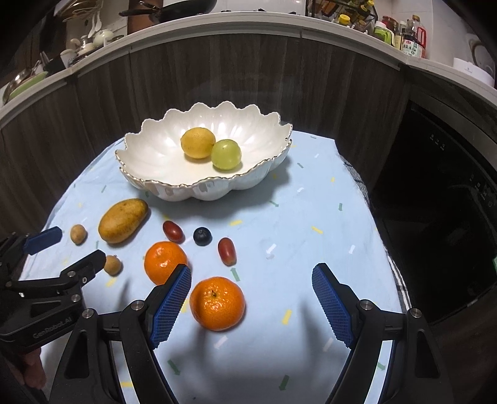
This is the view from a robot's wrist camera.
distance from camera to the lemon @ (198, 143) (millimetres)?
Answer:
I'd say 286 mm.
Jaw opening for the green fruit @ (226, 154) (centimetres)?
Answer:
I'd say 4.8 cm.
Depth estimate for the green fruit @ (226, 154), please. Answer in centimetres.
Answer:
I'd say 27.5 cm.
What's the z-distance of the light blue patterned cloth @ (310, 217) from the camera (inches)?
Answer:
Somewhere near 9.5 in.
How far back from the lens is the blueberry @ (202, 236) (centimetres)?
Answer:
Its depth is about 20.9 cm.
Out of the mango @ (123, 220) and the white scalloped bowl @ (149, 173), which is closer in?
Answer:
I'd say the mango.
